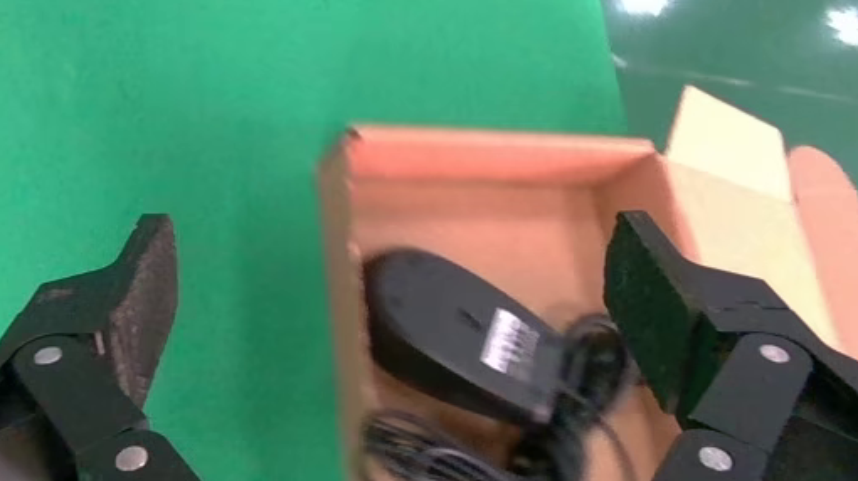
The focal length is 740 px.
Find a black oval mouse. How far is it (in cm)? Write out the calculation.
Pixel: (450, 328)
Edge pixels: (364, 291), (558, 388)
Apparent span = √((558 − 364)² + (388 − 291)²) = 217 px
Actual span ≈ 9.9 cm
Depth = focal length × actual span ÷ apparent span = 740 × 9.9 ÷ 217 = 33.8 cm
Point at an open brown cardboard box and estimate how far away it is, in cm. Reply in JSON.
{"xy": [347, 300], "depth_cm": 32.3}
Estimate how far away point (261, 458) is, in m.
0.309
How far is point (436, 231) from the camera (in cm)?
37.1
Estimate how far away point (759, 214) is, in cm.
45.5
